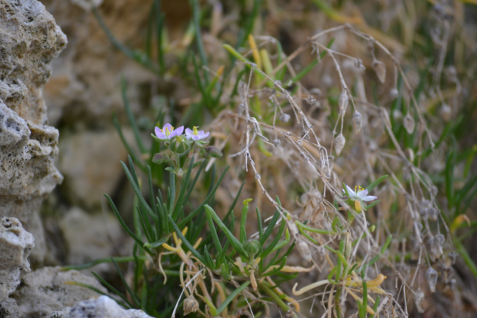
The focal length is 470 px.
What's the camera depth reading for the pink flower seen at x=168, y=131?
Around 15.2 centimeters
Could you tell me how far apart the surface at x=353, y=205 and the pink flower seen at x=168, y=131 really are?
Around 6.5 centimeters
How far from the camera would you say the narrow green leaf seen at x=182, y=190 is?
Around 15.3 centimeters
What is the distance between the narrow green leaf seen at x=182, y=190 and the white flower seen at x=359, y=193, measured point to point?
Around 5.7 centimeters
If you stretched a string from the surface at x=11, y=39 straight to the surface at x=34, y=33, how long would it be?
Around 0.8 centimeters
Please report the distance between the lens and the white flower seen at x=359, y=193.
Around 15.0 centimeters
